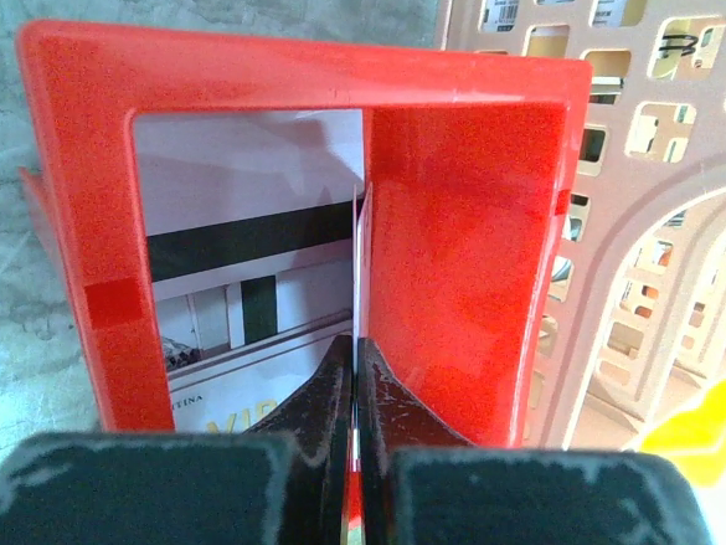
In camera coordinates, the surface at (631,97) has a depth of one hundred thirty-seven millimetres.
The surface at (696,389) appears at a camera distance of two hundred sixty-seven millimetres.
The camera is separated from the surface at (101,184) by sixty-two millimetres.
